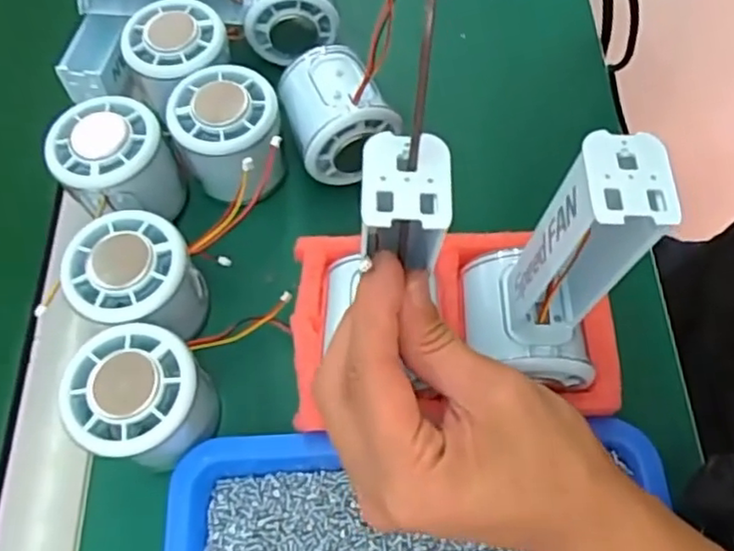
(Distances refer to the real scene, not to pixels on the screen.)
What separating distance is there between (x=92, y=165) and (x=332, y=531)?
21.0cm

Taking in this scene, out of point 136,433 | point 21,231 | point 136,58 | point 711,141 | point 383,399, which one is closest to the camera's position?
point 383,399

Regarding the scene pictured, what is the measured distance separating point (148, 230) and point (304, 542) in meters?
0.162

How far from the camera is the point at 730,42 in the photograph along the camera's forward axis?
659 mm

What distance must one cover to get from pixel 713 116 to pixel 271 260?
0.582 metres

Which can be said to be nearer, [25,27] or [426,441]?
[426,441]

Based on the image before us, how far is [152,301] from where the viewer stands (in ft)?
0.962

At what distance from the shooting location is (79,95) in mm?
384

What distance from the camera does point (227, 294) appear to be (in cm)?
35.2

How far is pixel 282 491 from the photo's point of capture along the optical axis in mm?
299

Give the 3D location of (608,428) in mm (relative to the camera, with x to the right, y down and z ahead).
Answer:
(108, 69, 292)

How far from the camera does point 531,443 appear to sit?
20.0 centimetres

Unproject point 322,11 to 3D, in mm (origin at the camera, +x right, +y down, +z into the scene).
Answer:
(-27, -158, 389)

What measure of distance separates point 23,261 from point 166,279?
6.619 feet

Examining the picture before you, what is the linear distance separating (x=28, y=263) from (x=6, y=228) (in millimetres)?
130

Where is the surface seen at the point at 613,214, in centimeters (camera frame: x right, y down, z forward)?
(7.0, -1.7, 18.6)

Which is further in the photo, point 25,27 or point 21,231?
point 21,231

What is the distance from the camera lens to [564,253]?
0.214 meters

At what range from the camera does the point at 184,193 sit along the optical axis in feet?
1.253

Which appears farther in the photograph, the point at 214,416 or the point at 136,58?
the point at 136,58

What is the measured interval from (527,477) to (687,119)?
0.652 meters

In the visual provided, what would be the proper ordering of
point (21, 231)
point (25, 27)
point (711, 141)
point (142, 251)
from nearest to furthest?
1. point (142, 251)
2. point (711, 141)
3. point (25, 27)
4. point (21, 231)

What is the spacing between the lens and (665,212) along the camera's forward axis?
7.35 inches
